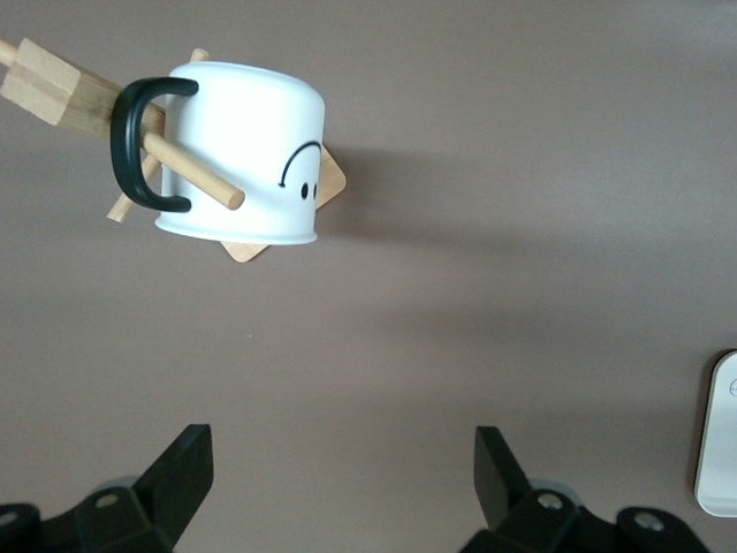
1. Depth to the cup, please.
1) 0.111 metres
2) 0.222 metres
2
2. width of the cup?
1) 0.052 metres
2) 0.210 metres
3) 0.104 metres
3
